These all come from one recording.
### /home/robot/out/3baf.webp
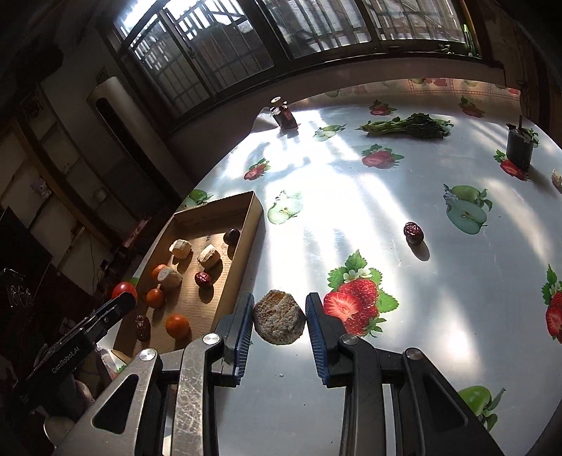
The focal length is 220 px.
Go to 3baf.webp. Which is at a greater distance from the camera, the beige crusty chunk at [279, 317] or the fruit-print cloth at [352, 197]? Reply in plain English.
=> In terms of distance to the camera, between the beige crusty chunk at [279, 317] and the fruit-print cloth at [352, 197] the larger belongs to the fruit-print cloth.
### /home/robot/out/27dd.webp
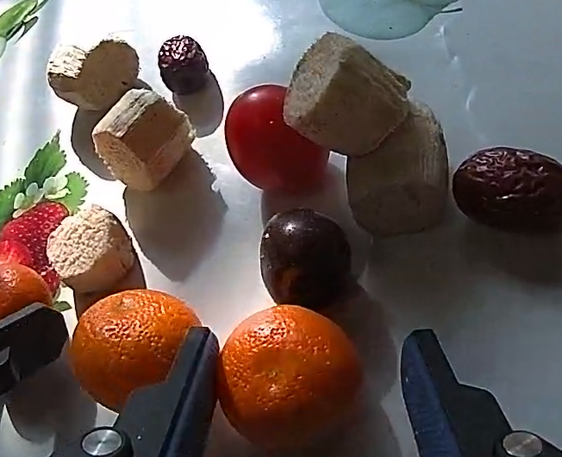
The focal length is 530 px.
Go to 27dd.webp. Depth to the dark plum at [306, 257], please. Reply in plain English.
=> The z-distance from the camera to the dark plum at [306, 257] is 0.127 metres.
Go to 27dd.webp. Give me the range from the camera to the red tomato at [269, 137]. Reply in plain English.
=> Measured from the camera, the red tomato at [269, 137] is 0.143 metres away.
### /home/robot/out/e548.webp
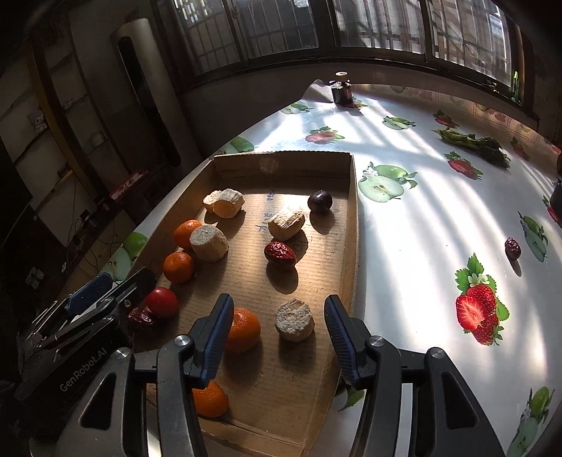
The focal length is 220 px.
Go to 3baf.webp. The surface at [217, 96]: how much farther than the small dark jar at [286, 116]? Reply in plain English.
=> The depth offset of the surface at [217, 96] relative to the small dark jar at [286, 116] is 0.811 metres.
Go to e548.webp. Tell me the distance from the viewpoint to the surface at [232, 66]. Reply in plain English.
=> The estimated depth of the surface at [232, 66] from the camera is 1.236 metres.
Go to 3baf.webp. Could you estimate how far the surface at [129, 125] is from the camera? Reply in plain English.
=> The z-distance from the camera to the surface at [129, 125] is 1.315 metres.
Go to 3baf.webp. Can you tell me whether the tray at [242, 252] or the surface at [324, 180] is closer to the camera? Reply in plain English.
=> Of the tray at [242, 252] and the surface at [324, 180], the one in front from the camera's view is the tray at [242, 252].
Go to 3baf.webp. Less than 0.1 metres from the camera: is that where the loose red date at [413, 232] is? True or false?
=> false
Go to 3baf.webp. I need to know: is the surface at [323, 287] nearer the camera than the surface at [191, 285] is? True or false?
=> true
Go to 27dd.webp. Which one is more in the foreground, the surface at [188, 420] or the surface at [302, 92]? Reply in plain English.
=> For the surface at [188, 420] versus the surface at [302, 92], closer to the camera is the surface at [188, 420].
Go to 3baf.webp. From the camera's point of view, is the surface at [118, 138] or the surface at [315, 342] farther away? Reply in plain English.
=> Looking at the surface at [315, 342] and the surface at [118, 138], the one further back is the surface at [118, 138].
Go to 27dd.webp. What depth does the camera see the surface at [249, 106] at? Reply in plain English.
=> The estimated depth of the surface at [249, 106] from the camera is 0.145 metres.
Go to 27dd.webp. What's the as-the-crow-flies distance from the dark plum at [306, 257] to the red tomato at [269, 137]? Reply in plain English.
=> The dark plum at [306, 257] and the red tomato at [269, 137] sit about 0.036 metres from each other.
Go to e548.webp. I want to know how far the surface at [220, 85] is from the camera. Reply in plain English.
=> The distance from the camera to the surface at [220, 85] comes out to 1.298 metres.
